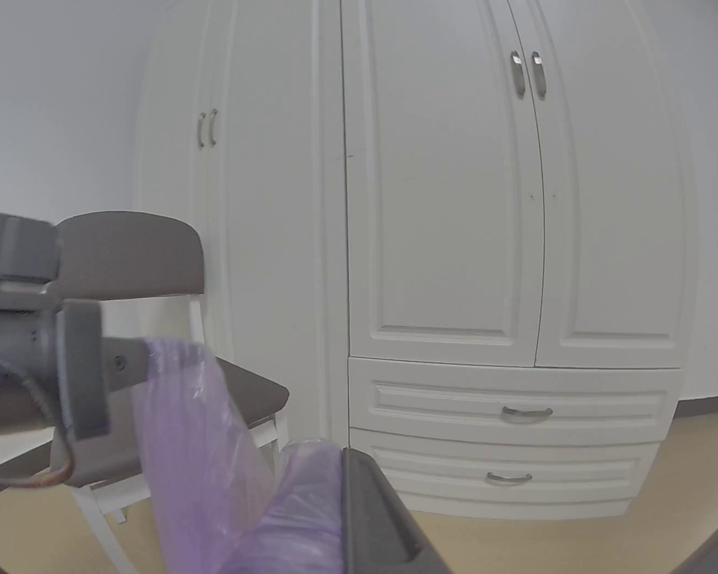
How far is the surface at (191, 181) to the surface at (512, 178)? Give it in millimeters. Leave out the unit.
815

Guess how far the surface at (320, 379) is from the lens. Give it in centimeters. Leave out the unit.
65.7

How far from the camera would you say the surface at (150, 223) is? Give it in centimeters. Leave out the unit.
57.9

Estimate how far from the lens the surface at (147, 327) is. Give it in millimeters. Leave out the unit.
834

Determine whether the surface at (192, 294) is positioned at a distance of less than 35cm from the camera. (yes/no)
no

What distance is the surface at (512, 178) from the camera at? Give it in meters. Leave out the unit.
0.506

